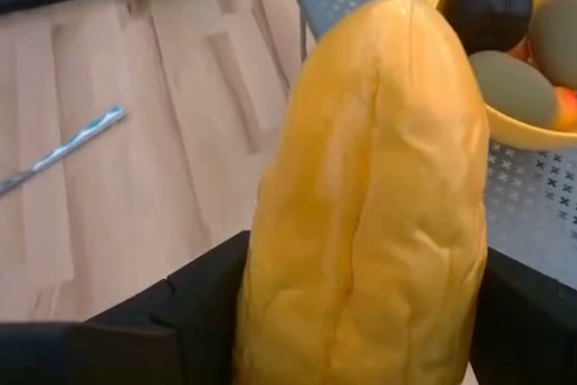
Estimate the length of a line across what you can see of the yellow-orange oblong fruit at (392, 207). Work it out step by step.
Real size: about 4.3 cm
Endpoints: (261, 184), (484, 224)
Size in the image = sqrt((484 - 261)^2 + (224 - 184)^2) = 227 px
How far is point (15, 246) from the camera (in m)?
0.420
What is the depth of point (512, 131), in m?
0.237
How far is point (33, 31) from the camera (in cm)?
54.8
